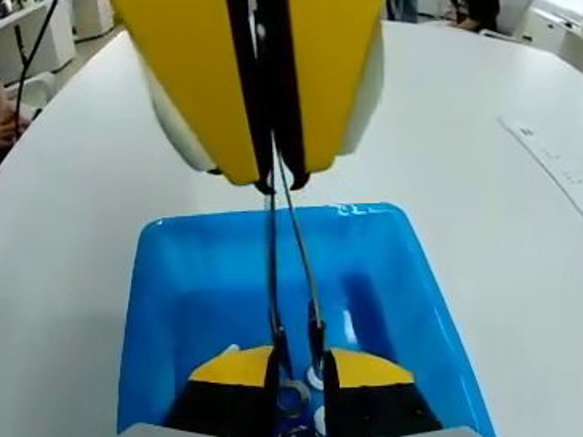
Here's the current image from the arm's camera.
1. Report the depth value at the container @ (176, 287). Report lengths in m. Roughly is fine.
0.17 metres
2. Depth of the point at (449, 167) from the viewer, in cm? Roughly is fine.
27 centimetres
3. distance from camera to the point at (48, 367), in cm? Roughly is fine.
14 centimetres
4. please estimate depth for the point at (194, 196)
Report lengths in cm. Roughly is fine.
24 centimetres
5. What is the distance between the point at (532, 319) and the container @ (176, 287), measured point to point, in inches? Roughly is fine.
8 inches
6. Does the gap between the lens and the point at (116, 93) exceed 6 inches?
Yes
